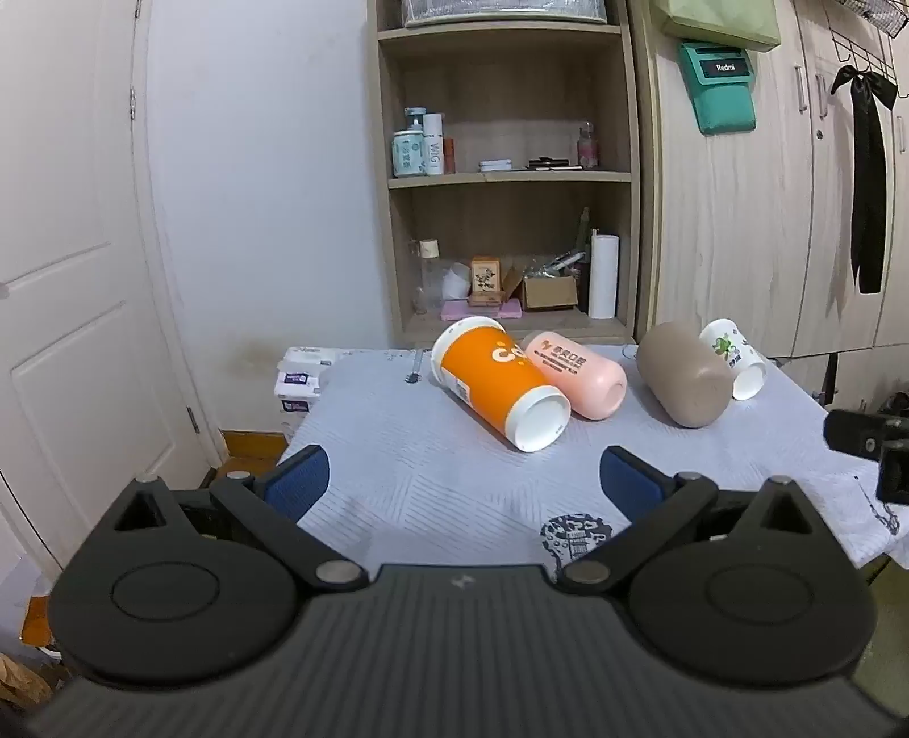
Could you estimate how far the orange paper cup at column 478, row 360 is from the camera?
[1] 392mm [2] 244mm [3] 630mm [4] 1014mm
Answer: [1]
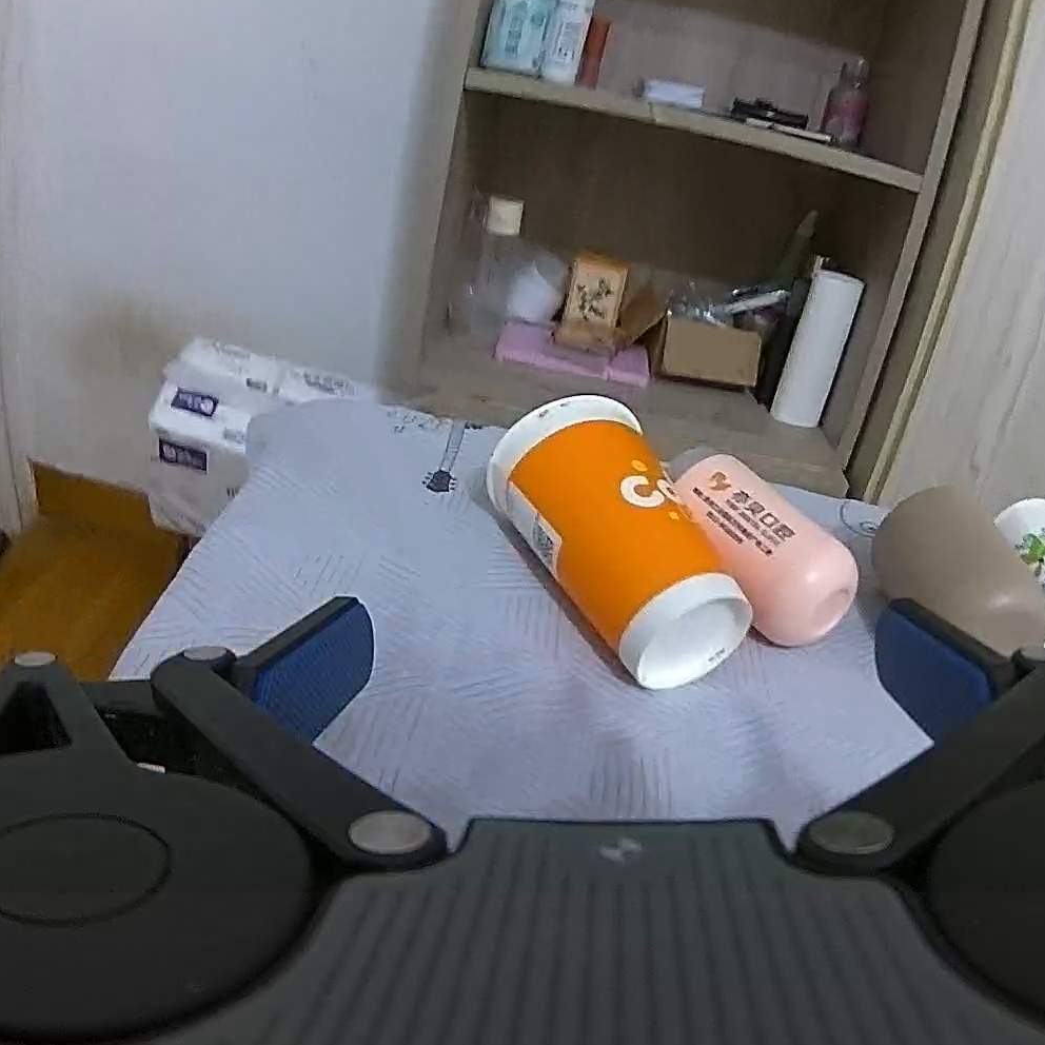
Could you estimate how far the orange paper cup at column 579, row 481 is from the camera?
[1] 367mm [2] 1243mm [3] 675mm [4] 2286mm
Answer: [1]
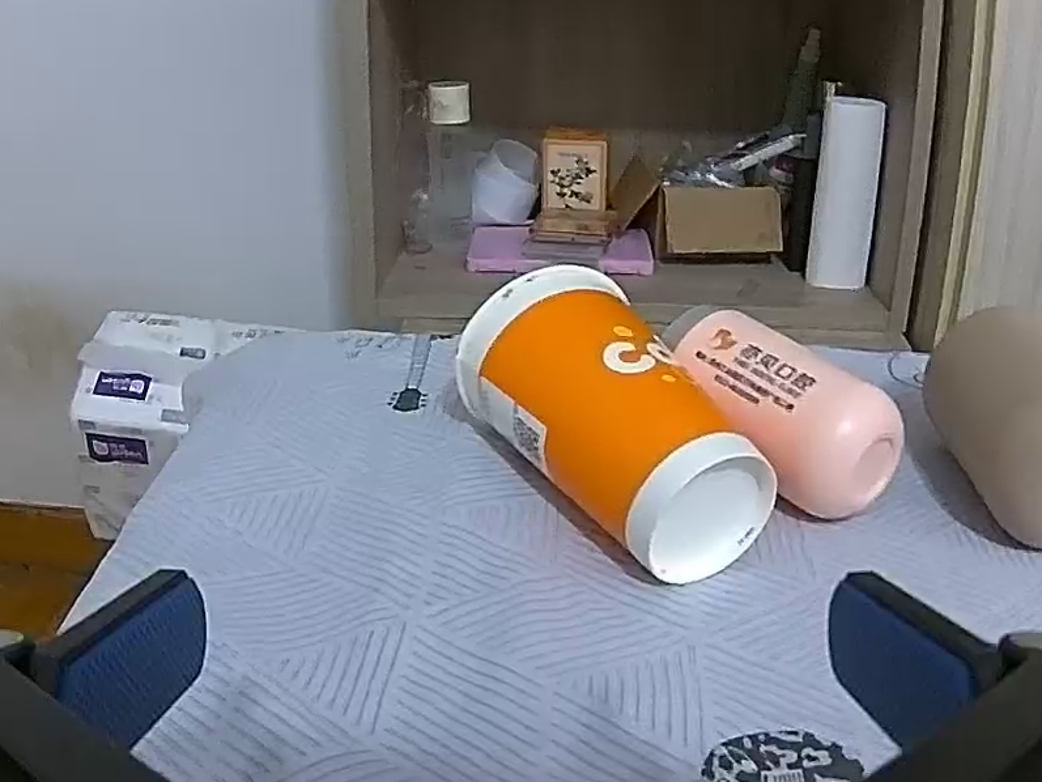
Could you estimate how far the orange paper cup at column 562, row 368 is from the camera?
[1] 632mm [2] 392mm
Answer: [2]
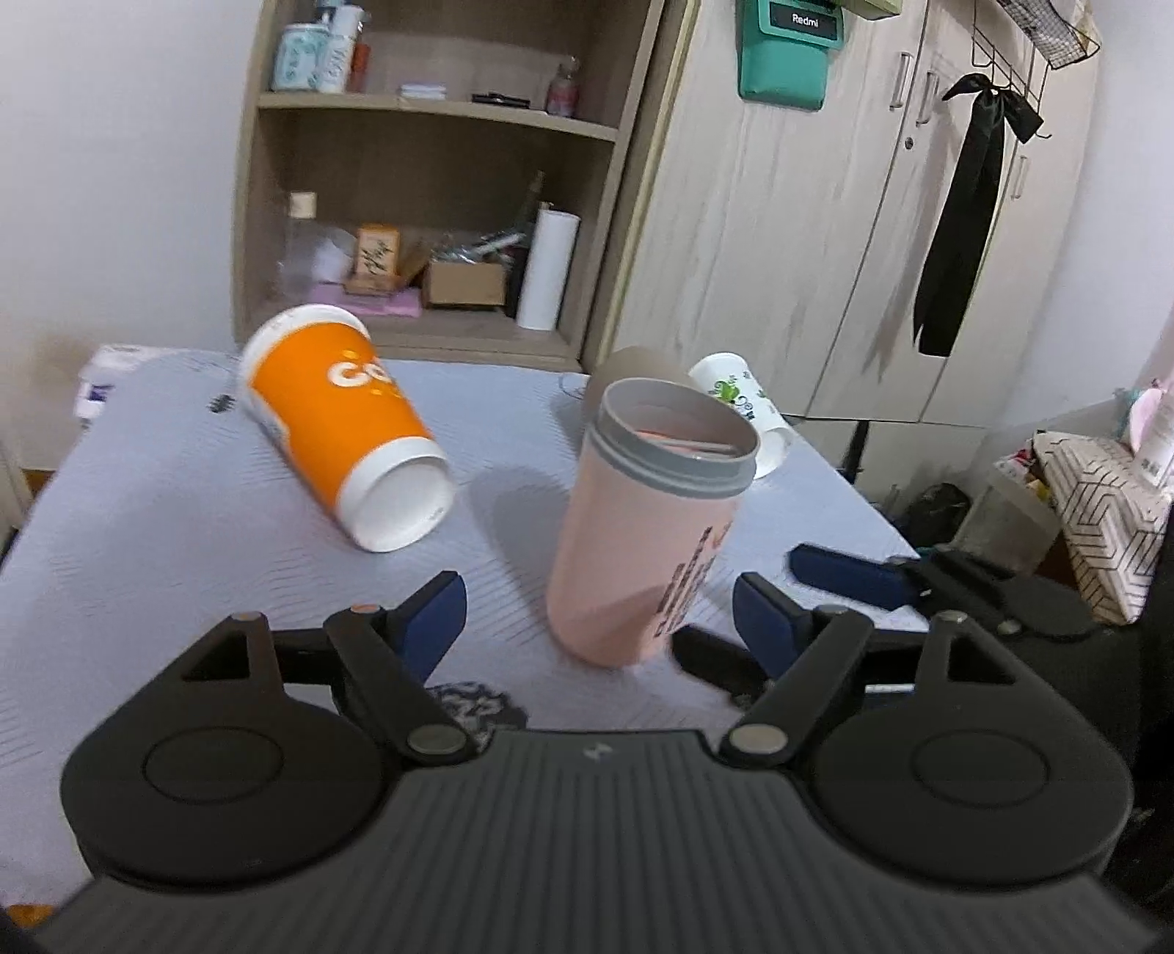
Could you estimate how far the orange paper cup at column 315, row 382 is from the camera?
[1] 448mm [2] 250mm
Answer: [2]
